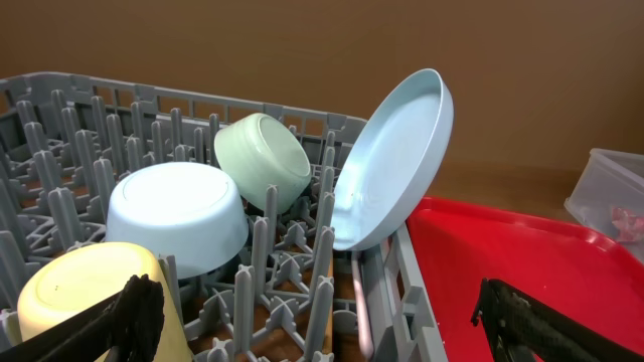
**Can you tell how much farther the camera is from the plate at pixel (397, 161) than from the cup at pixel (81, 287) in meters?**
Approximately 0.179 meters

**In this photo, does pixel (186, 280) lie less than 0.47 meters from the point the shot was taken from? Return a boolean.**
True

**depth from camera for pixel (427, 225)
(in meters)**
Approximately 0.439 meters

**Taking depth into account, what's the distance between the plate at pixel (397, 161) and the cup at pixel (81, 287) in meters?**
Approximately 0.268 meters

**Find the depth of pixel (64, 158). (in meters)**
Approximately 0.419 meters

